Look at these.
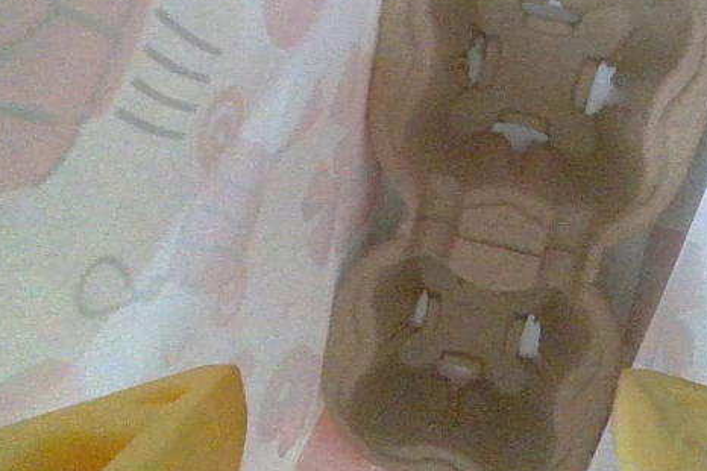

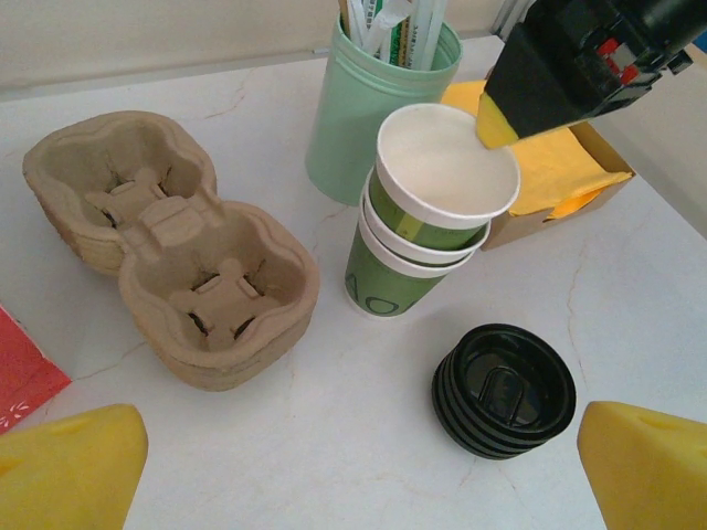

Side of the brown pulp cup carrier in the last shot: left.
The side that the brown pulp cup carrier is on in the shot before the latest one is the right.
